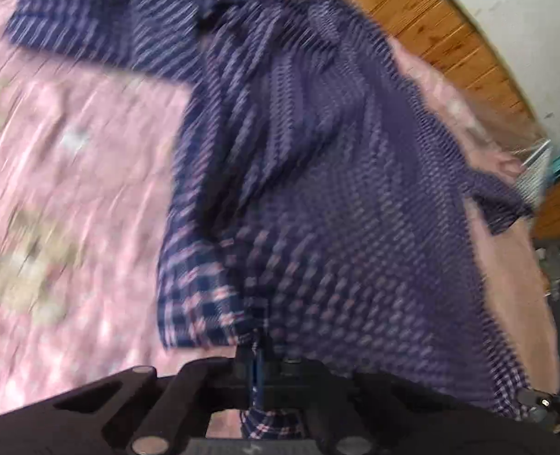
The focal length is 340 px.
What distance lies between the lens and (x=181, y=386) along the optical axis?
79mm

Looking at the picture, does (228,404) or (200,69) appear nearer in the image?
(228,404)

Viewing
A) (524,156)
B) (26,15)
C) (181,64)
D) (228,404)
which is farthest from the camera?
(524,156)

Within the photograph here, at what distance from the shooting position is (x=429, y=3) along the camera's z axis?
0.586 metres

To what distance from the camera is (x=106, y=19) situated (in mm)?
211

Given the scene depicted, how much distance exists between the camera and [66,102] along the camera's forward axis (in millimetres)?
190

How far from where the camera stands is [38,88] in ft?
0.591

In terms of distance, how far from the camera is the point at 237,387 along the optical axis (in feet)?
0.295

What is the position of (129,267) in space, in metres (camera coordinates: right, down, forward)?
(-0.082, 0.020, 0.174)

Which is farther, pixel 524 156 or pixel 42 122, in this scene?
pixel 524 156

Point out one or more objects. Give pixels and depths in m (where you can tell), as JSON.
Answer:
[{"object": "checked shirt", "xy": [324, 192]}, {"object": "wooden wall panel", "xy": [449, 40], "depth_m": 0.659}]

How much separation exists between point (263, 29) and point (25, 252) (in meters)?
0.328

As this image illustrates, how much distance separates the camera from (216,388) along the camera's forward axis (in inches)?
3.47

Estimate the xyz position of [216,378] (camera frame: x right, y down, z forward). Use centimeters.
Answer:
(-1.8, 4.4, 9.2)

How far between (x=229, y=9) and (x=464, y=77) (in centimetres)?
70.0

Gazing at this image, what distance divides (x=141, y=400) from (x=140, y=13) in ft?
1.007

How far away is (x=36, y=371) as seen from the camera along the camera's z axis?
123 mm

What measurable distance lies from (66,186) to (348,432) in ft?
0.617
